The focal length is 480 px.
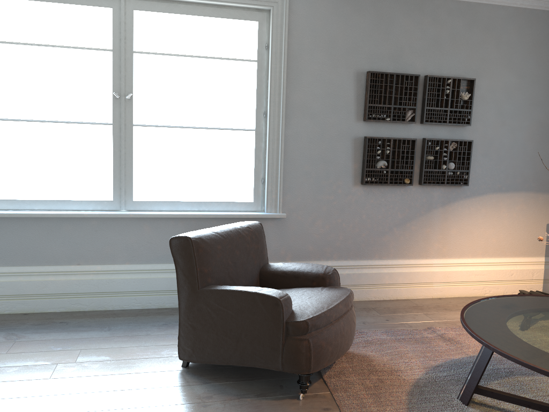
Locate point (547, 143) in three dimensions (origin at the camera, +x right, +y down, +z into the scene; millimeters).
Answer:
(2577, -561, 4494)

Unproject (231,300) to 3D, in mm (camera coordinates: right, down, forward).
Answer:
(-228, 524, 2548)

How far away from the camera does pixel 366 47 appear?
4020 mm

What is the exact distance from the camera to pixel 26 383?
255 cm

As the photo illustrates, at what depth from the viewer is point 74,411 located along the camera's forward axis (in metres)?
2.30

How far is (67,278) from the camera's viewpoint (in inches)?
145

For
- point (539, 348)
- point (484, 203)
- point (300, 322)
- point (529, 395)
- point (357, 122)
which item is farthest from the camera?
point (484, 203)

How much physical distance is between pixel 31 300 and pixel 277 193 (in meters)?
2.08

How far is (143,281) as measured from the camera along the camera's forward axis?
3.79 meters

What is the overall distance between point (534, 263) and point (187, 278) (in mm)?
3539

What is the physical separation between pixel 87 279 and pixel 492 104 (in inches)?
150

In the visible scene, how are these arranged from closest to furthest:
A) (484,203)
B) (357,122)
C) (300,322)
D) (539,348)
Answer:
(539,348) → (300,322) → (357,122) → (484,203)

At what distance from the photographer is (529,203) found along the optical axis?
4520mm

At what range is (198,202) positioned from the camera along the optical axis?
3895 millimetres

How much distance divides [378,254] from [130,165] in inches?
88.8

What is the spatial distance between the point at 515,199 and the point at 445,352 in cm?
207

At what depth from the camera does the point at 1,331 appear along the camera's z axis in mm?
3258

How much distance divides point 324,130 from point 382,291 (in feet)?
4.99

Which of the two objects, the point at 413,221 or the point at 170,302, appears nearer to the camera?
the point at 170,302

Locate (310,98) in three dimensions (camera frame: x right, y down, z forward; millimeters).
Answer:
(302, -866, 3965)

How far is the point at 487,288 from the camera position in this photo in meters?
4.47

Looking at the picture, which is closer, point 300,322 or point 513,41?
point 300,322

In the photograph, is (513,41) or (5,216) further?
(513,41)
